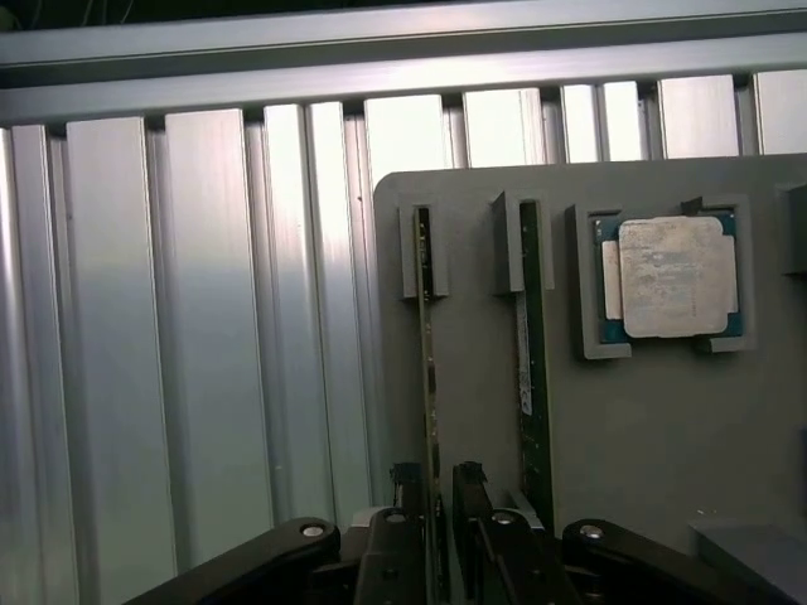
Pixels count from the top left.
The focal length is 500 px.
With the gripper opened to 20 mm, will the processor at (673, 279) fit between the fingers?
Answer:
no
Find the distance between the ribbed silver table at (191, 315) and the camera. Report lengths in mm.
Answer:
195 mm.
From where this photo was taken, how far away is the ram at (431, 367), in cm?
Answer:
The camera is 18.3 cm from the ram at (431, 367).
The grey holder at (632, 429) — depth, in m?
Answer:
Roughly 0.188 m from the viewpoint.
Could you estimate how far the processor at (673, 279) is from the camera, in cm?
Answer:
17.6 cm, roughly.
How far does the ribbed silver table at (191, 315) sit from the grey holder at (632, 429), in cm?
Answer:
They're about 17.7 cm apart.
